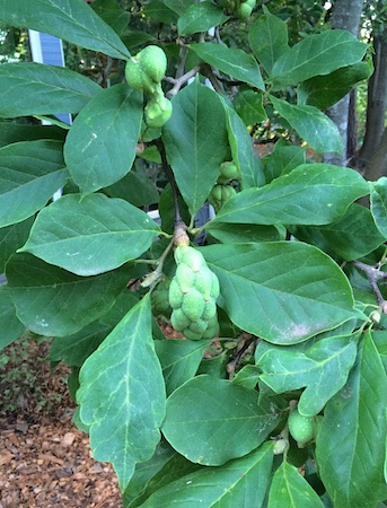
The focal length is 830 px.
width of the unripe green fruit located at (301, 427) ... 1.8cm
width of the green leaf located at (124, 395) ... 5.5cm
width of the green fruit cluster located at (193, 296) ... 3.0cm
sensor-to-green fruit cluster located at (193, 296) distance ... 50.8cm
depth at the unripe green fruit located at (301, 427) ... 54.8cm
the green leaf located at (124, 395) depth ... 52.7cm
